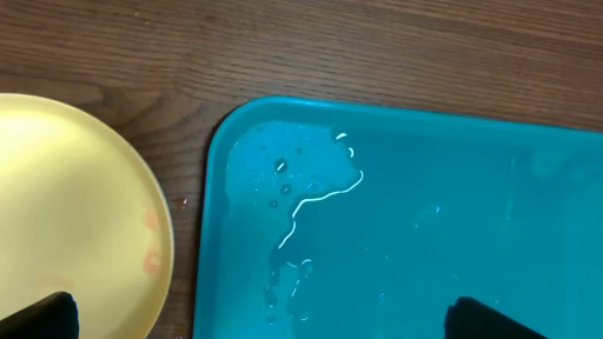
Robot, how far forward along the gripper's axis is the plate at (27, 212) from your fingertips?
0.137 meters
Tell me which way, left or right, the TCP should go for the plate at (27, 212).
left
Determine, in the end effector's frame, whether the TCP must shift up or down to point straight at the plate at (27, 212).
down
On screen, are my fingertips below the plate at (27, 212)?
yes
